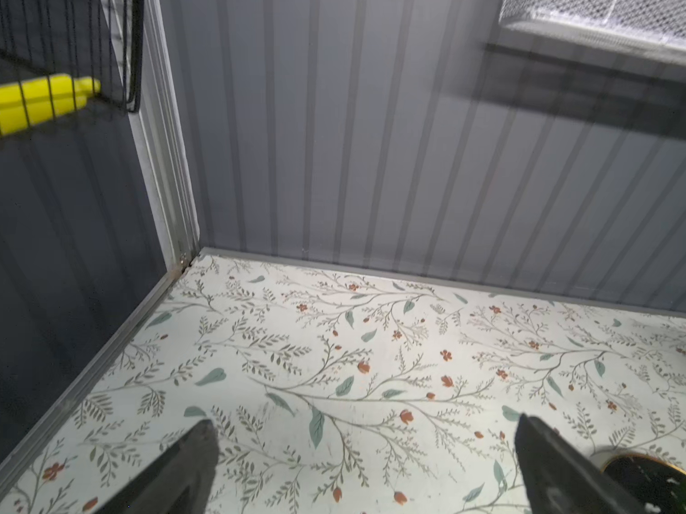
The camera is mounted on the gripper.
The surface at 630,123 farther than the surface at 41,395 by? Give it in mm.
Roughly 59 millimetres
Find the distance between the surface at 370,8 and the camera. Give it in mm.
Roughly 376 millimetres
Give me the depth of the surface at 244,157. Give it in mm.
Roughly 488 millimetres
